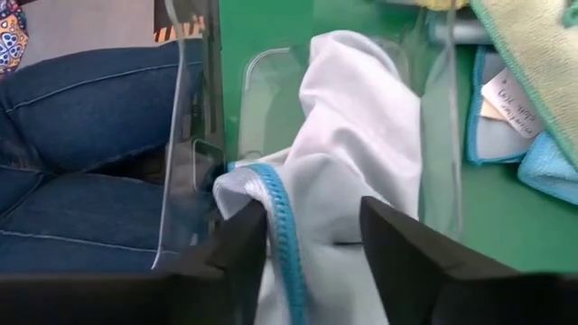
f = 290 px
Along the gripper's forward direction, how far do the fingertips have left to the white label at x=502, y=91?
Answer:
Approx. 118 millimeters.
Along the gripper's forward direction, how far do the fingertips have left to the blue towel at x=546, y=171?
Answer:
Approx. 79 millimeters.
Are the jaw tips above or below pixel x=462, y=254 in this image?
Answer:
Above.
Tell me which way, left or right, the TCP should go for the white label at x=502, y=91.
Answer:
Right.
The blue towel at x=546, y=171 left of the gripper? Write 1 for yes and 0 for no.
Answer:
0
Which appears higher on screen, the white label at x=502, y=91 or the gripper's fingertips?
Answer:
The white label at x=502, y=91.
